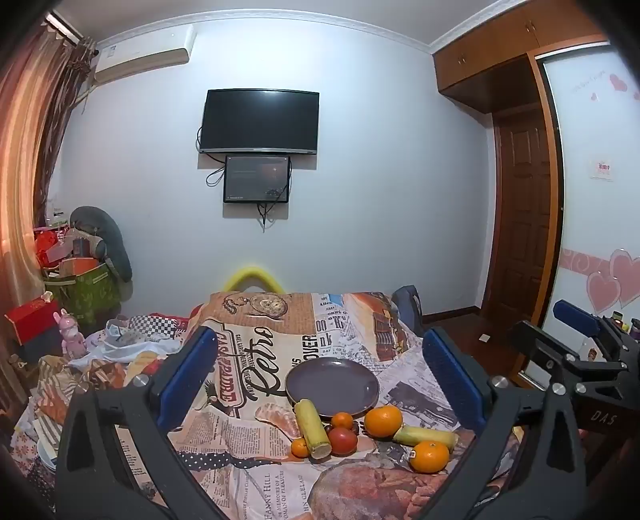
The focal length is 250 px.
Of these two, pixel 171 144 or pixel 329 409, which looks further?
pixel 171 144

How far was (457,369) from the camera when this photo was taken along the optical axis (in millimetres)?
83

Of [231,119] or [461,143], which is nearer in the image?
[231,119]

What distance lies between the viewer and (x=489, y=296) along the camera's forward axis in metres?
1.97

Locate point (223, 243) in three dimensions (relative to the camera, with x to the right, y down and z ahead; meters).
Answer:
(-0.613, -0.090, 1.467)

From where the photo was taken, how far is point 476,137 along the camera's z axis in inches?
69.46

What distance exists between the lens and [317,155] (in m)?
1.50

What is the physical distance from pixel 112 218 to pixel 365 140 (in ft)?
6.04

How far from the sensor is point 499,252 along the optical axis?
1.84 m

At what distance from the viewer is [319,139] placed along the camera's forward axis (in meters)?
1.48

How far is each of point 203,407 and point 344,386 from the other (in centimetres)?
29.5

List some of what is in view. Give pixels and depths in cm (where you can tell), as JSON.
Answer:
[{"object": "empty grey plate", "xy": [332, 386], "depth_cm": 47.3}, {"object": "wardrobe", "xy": [592, 200]}, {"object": "printed cloth", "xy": [256, 352], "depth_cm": 57.7}, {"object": "TV", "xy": [260, 120], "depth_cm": 130.3}, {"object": "red tomato", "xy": [343, 441], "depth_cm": 29.7}]

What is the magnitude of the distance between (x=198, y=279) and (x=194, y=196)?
53.1 cm

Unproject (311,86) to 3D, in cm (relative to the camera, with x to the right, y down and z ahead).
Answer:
(-6.3, -116.4, 138.0)

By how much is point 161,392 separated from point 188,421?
0.41 meters

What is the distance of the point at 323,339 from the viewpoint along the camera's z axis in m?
0.68

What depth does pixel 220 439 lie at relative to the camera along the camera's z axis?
283 mm

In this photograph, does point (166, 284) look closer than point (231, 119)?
No
